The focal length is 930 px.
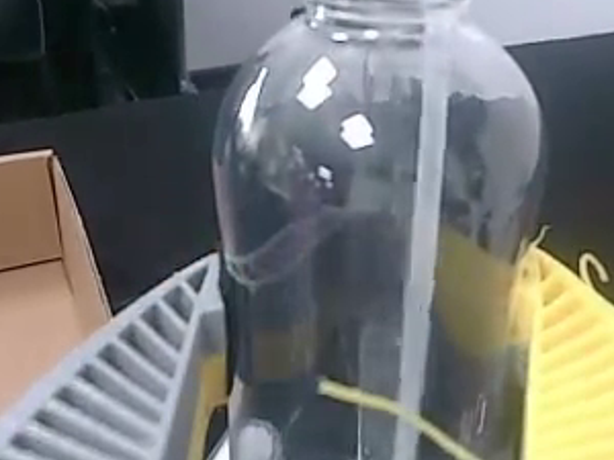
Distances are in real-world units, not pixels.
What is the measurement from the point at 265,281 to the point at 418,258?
0.019 metres

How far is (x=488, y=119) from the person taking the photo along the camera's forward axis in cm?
10.3

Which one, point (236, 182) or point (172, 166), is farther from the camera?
point (172, 166)

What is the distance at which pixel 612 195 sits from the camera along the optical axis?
0.474 metres

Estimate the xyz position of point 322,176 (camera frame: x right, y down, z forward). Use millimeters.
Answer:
(2, -6, 103)

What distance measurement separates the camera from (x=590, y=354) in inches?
4.12

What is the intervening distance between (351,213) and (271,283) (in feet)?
0.047

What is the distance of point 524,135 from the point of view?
0.351 feet

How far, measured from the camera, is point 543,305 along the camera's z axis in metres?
0.113

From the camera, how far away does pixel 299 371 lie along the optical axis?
114mm

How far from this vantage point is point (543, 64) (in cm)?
61.4

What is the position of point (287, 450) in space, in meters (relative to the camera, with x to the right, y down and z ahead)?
(-0.002, 0.027, 0.120)

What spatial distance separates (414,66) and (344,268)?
24 millimetres

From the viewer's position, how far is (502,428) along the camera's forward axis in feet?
0.381

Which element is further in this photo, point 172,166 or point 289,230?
point 172,166

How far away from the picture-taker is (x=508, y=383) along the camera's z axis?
4.52 inches

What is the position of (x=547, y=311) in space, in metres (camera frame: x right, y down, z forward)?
(0.029, 0.010, 0.112)

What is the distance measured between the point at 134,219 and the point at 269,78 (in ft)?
1.177

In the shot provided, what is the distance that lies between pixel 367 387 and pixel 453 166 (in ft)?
0.094
